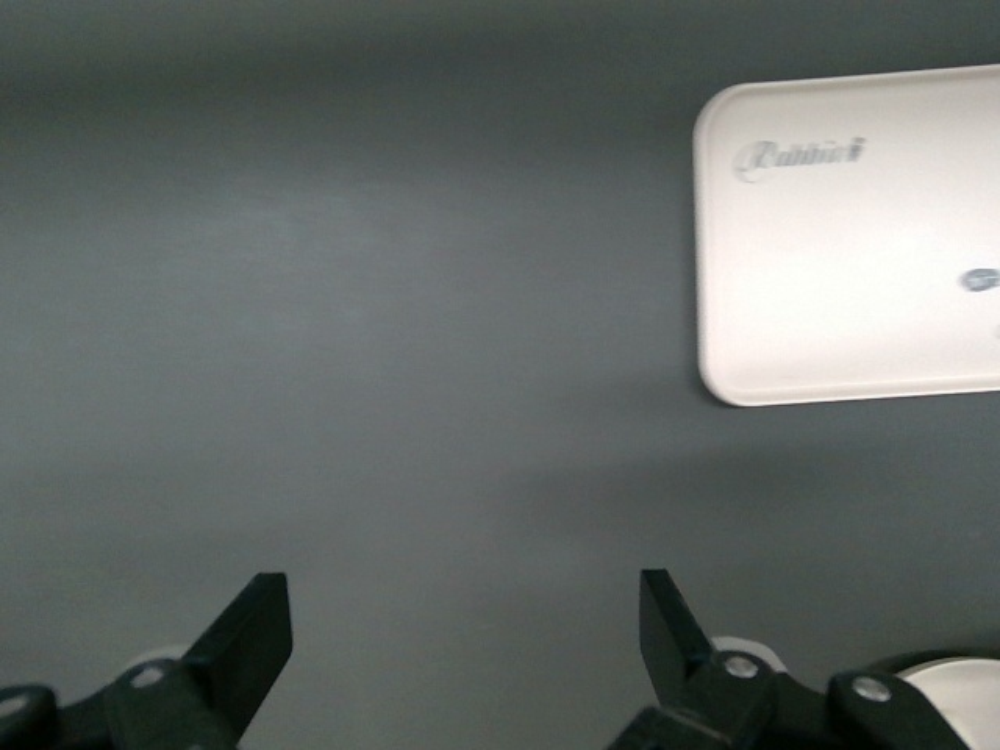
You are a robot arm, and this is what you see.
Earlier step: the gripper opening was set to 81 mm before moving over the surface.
Left or right: where is the point located at x=852, y=250 relative to the jaws? Format: JSON
=> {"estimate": "right"}
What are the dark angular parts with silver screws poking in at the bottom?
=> They are the black fingers of a gripper.
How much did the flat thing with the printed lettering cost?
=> The photo gives no way of telling what it cost.
The point located at x=852, y=250 relative to the end effector axis, up/down, as seen from the wrist camera? (in m) Round it. Format: JSON Use signs: + is up.
=> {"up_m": 0.13}
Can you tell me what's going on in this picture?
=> Two black gripper fingers reach in from the bottom over a plain grey surface, with a pale, round-cornered rectangular object at the right and part of a round white object in the lower right corner.
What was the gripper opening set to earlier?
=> It was set to 81 mm.
Going 0.2 meters along the direction the fingers point: short of the point located at x=852, y=250 still? Format: JSON
=> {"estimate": true}
